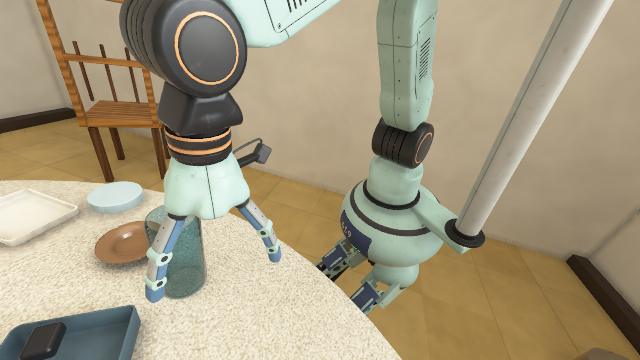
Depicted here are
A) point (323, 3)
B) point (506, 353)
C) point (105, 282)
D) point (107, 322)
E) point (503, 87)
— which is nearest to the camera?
point (323, 3)

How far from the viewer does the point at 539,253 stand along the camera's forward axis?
1.997m

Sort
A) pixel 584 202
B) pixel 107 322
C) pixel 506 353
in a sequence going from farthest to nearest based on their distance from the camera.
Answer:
pixel 584 202, pixel 506 353, pixel 107 322

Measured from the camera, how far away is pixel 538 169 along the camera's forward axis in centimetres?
172.2

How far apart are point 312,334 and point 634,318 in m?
2.259

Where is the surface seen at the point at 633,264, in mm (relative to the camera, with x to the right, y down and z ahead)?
(2094, 564, 1613)

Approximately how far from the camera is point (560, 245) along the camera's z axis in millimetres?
1933

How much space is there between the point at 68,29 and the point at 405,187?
331.3cm

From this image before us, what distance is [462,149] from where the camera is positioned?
179.6 centimetres

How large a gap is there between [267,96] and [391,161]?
1.635 meters

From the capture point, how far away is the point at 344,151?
2055 mm

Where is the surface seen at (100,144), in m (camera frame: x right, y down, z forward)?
(-1.553, -0.251, 1.709)

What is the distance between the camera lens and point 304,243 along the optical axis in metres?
1.661

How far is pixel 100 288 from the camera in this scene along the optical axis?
43.2cm

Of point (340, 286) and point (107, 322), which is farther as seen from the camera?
point (340, 286)

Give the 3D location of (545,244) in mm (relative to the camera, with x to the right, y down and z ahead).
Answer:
(1832, 524, 1962)

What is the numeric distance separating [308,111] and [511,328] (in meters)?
1.933

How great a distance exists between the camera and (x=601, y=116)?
4.896ft

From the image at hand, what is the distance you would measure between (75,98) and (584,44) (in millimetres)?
2230

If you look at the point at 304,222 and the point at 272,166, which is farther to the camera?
the point at 272,166

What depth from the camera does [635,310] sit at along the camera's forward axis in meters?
1.534

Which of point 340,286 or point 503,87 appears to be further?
point 503,87

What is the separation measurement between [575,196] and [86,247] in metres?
2.632
